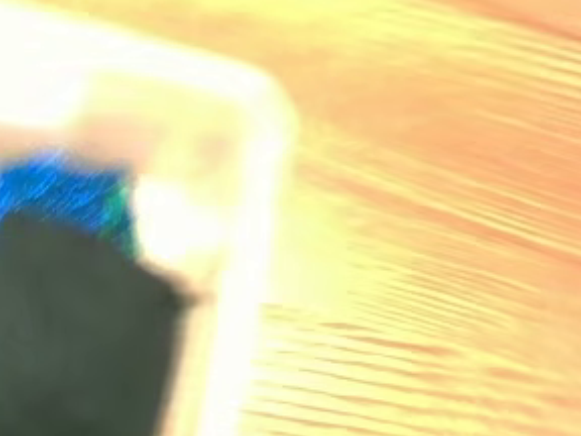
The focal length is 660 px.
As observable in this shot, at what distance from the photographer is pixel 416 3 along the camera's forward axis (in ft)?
1.61

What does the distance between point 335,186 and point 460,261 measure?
3.71 inches

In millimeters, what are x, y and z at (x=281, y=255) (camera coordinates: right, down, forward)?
(-7, 23, 410)

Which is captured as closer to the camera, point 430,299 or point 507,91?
point 430,299

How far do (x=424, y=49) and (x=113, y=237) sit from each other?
0.891ft

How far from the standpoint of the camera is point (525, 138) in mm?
493

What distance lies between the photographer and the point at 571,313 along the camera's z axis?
47.0 cm

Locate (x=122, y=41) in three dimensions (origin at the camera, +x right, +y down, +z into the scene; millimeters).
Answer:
(-107, -112, 407)

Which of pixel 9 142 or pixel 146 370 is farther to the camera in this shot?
pixel 9 142

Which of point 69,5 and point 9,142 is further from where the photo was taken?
point 69,5

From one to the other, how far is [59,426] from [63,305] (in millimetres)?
56

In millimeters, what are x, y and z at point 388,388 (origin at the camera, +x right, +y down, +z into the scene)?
(57, 103, 413)

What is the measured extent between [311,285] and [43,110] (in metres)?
0.19

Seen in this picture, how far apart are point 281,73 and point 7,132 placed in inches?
7.15

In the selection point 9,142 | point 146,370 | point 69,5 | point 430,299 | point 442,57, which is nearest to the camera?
point 146,370

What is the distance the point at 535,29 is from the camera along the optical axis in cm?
52.0

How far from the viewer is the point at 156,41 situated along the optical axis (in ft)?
1.36

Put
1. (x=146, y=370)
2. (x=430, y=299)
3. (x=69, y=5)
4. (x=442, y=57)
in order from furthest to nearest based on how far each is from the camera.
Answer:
(x=442, y=57)
(x=430, y=299)
(x=69, y=5)
(x=146, y=370)

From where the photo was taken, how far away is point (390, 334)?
1.385 feet

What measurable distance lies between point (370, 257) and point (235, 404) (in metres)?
0.13

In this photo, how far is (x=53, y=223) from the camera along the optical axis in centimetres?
30.5

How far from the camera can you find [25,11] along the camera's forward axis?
0.39 meters

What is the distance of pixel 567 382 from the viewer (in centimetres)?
45.7
